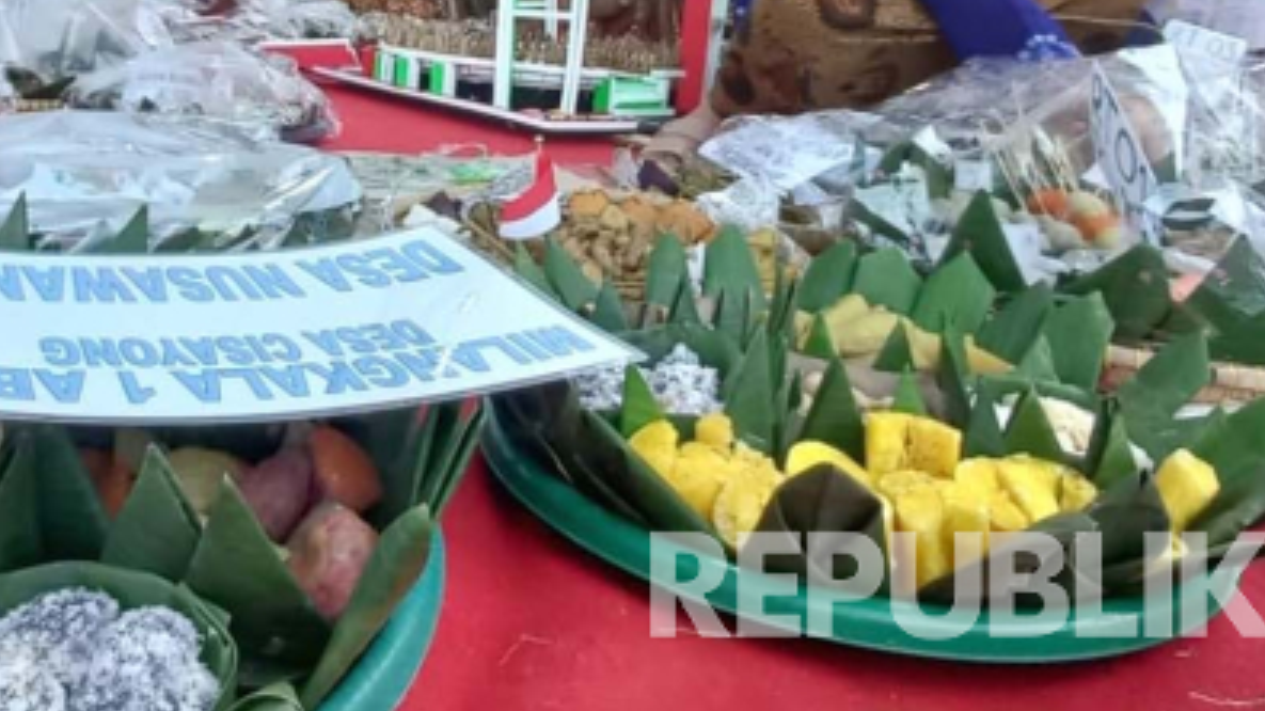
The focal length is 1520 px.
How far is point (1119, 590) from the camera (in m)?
0.940
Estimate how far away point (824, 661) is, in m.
0.940
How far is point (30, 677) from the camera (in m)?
0.741
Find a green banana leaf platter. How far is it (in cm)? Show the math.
Location: (847, 616)
Edge pixels: (494, 475), (1205, 622)
Span in pixels = √((1205 − 494)² + (622 − 475)²) = 726 px
Physical span ≈ 44.0 cm
Depth = focal length × physical span ÷ span in pixels = 1520 × 44.0 ÷ 726 = 92.1 cm
